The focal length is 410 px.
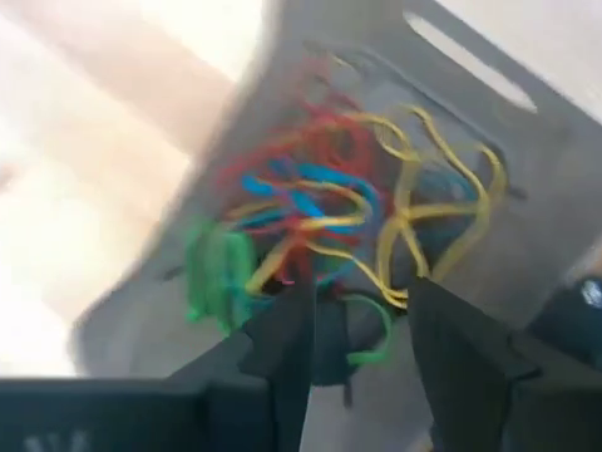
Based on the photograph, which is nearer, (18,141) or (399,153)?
(399,153)

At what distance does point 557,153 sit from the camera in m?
0.197

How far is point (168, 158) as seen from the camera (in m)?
0.231

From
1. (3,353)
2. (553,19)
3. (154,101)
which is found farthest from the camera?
(3,353)

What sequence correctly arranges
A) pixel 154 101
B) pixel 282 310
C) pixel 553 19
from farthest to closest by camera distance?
pixel 154 101 → pixel 553 19 → pixel 282 310

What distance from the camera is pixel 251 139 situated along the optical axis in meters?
0.221

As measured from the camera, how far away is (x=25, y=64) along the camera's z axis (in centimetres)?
23.3

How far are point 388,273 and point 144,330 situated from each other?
0.123 meters

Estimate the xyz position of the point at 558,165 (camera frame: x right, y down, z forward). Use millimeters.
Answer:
(131, -31, 198)

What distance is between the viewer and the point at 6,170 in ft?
0.815

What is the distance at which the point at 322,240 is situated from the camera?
0.203 m

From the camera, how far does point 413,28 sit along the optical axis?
0.196m

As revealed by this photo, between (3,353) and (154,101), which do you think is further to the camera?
(3,353)

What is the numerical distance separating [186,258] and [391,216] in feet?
0.382

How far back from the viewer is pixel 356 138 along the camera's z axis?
0.680 ft

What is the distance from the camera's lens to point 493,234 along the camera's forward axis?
0.210m

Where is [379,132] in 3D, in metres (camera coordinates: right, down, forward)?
(0.041, -0.048, 0.206)

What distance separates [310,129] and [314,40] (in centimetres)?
4.5

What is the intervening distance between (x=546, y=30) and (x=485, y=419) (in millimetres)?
196

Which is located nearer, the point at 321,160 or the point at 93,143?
the point at 321,160

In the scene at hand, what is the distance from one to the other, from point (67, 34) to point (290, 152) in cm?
14.0

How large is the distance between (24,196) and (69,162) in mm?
38

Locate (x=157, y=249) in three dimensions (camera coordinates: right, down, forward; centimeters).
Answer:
(-8.5, 1.4, 24.4)
